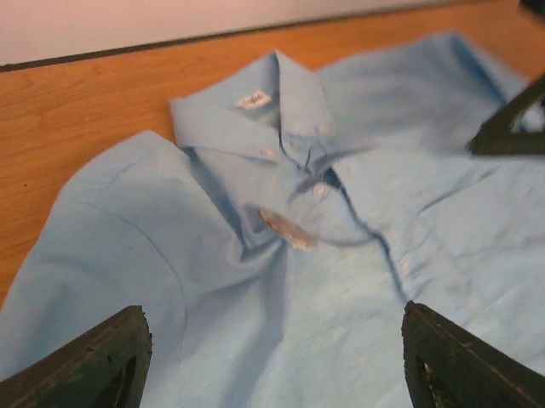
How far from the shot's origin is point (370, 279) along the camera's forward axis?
0.251 meters

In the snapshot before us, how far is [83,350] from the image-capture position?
0.217 ft

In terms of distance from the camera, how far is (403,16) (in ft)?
1.437

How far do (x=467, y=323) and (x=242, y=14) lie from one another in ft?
1.278

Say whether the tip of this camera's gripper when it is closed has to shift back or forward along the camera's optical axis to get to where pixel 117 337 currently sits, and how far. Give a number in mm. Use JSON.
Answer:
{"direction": "back", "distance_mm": 19}

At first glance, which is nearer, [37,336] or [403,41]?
[37,336]

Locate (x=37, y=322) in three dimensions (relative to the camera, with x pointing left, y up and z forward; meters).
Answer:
(0.148, -0.075, 0.209)

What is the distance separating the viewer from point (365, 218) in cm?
27.5

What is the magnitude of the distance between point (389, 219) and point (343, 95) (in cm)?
14.3

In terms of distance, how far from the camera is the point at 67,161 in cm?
27.3

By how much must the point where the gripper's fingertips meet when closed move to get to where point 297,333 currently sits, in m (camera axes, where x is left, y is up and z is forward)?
(-0.018, -0.053, 0.131)

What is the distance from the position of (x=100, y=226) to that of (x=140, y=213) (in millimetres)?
30

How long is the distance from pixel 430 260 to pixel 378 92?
18.6 centimetres

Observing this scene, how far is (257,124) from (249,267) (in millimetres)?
136

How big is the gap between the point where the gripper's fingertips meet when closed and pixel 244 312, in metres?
0.140

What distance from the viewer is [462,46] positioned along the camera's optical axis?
37.0 cm

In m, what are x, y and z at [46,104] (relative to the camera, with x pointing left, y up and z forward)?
(0.201, 0.090, 0.297)

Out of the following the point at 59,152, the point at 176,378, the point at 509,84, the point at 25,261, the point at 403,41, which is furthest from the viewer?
the point at 403,41

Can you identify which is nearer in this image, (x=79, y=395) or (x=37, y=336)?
(x=79, y=395)

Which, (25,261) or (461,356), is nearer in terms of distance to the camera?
(461,356)

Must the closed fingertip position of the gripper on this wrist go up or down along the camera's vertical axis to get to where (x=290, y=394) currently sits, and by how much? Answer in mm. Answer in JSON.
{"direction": "down", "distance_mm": 84}

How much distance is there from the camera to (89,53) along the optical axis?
0.353 metres

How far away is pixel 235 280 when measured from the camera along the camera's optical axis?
238 millimetres

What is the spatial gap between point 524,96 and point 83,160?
311 mm

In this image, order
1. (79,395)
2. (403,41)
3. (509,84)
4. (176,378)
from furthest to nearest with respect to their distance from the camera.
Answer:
(403,41)
(509,84)
(176,378)
(79,395)

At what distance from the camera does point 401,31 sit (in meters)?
0.420

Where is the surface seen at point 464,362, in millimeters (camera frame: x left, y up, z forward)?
(-38, -31, 64)
